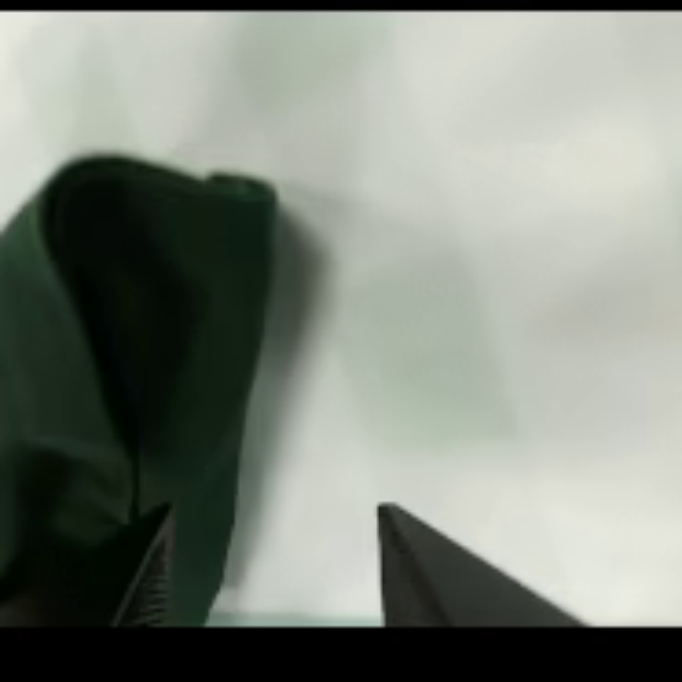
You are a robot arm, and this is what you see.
- Say how far the spot at pixel <262, 104> is from the spot at pixel <665, 108>. In cm, please. Just the number.
= 9.2
- How far does the camera sit from the spot at pixel <170, 496> (cm)? Just the number.
= 21.5
- What's the z-distance of the spot at pixel <430, 262> from the camera (cm)? Just the number.
= 19.1
- Which is closest to the camera between the spot at pixel <89, 111> and the spot at pixel <262, 104>?
= spot at pixel <262, 104>
- Where along the depth axis is the spot at pixel <665, 108>, counting from the camera (cm)? Just the number.
= 15.5
- Estimate the real-world distance between the spot at pixel <89, 111> and the spot at pixel <430, 262>. In cm, please. Just the number.
= 11.6
